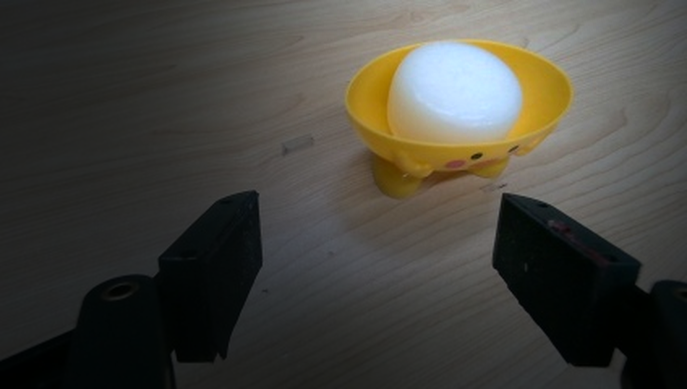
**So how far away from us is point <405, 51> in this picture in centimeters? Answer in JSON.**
{"answer_cm": 19.4}

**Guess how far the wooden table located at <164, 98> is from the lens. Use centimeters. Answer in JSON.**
{"answer_cm": 23.2}

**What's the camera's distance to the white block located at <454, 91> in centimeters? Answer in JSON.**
{"answer_cm": 16.6}

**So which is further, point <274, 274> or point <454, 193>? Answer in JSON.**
{"answer": "point <454, 193>"}

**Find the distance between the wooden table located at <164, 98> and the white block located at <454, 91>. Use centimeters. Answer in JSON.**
{"answer_cm": 18.4}

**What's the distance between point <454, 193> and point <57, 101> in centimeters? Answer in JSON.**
{"answer_cm": 25.6}

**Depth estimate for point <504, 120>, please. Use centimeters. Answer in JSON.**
{"answer_cm": 16.6}

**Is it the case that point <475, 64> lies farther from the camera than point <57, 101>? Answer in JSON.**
{"answer": false}

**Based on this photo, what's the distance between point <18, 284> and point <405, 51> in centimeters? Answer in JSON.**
{"answer_cm": 22.5}

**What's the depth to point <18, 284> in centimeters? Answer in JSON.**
{"answer_cm": 16.4}

